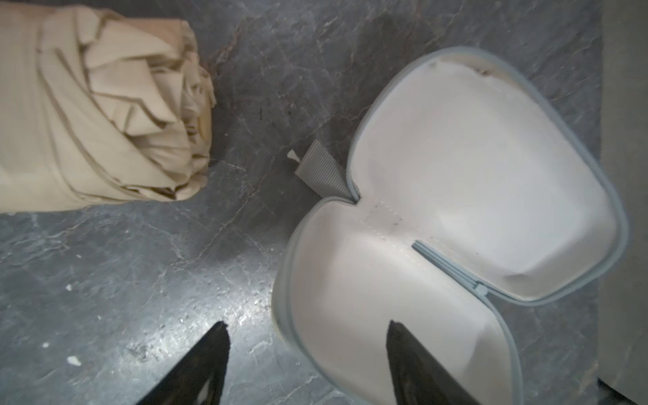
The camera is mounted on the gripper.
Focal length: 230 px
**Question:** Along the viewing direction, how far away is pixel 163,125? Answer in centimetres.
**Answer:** 7.4 cm

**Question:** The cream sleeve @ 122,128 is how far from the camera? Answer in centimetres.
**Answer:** 7.0 cm

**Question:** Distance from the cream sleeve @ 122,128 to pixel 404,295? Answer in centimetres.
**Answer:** 16.5 cm

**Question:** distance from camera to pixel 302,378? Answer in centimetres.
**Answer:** 15.0 cm

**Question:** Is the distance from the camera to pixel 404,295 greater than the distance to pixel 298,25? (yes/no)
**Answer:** yes

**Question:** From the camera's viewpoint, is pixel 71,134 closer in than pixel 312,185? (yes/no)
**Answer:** yes

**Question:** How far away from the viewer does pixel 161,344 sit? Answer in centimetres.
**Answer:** 12.6 cm

